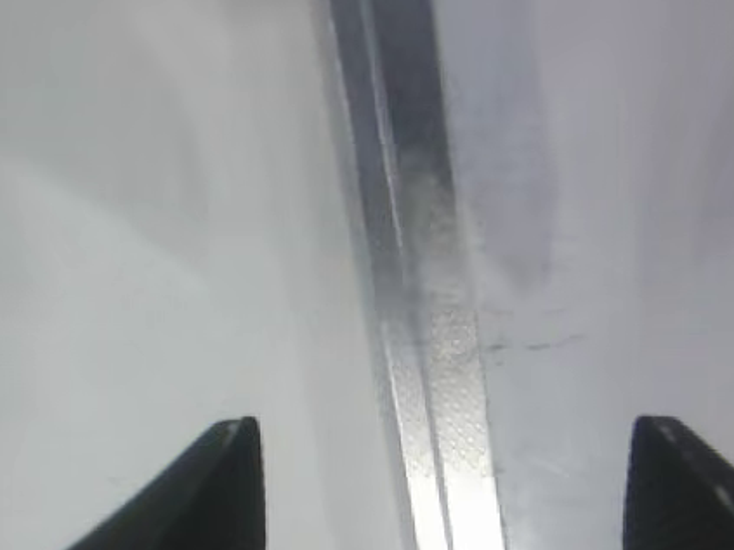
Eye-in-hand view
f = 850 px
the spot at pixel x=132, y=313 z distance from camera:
16 cm.
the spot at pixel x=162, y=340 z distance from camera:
16 cm.
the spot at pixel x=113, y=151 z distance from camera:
15 cm.
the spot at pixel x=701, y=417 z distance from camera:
16 cm.
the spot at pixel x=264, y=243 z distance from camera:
15 cm.
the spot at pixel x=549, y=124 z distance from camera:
14 cm.
